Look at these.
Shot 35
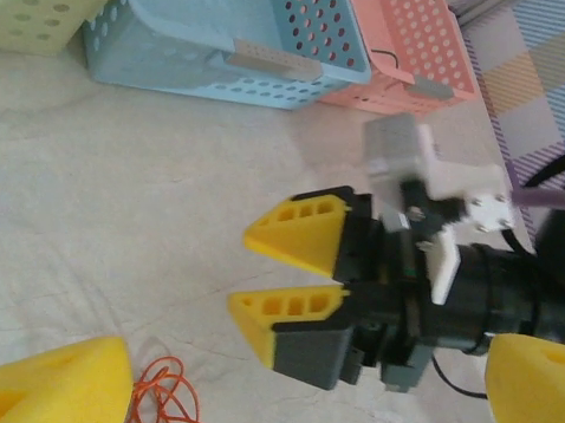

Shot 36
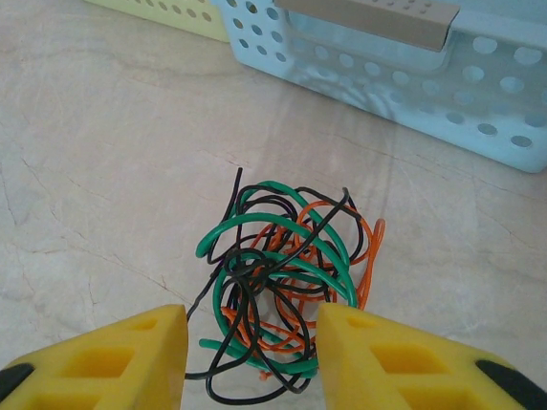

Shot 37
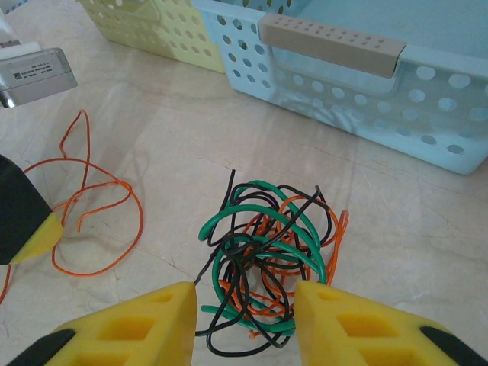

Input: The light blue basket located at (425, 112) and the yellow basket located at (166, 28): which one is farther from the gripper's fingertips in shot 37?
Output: yellow basket
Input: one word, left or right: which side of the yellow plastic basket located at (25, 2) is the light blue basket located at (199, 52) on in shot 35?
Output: right
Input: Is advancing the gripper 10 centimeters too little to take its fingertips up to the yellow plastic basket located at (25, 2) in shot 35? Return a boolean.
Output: True
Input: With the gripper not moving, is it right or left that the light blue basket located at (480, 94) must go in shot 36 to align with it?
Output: left
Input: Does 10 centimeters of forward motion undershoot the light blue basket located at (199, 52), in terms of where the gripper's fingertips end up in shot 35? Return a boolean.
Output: True
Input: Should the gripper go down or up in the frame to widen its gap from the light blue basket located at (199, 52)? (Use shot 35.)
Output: down
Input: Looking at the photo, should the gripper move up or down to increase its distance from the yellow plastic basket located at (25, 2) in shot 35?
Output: down
